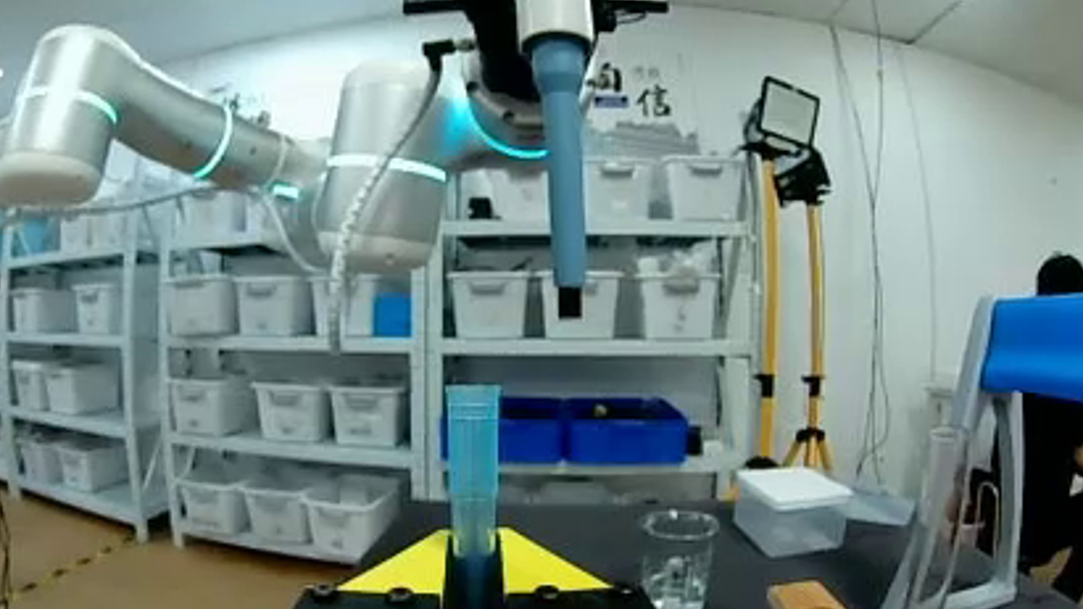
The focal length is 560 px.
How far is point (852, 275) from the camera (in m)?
2.192
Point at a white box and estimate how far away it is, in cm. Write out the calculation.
Pixel: (486, 296)
Edge pixels: (454, 305), (525, 305)
Apparent size = 525 − 454 = 71 px
Actual size ≈ 24.8 cm
Distance from the camera = focal length × actual size ÷ apparent size = 560 × 24.8 ÷ 71 = 195.6 cm
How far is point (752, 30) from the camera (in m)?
2.240
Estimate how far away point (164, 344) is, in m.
2.091
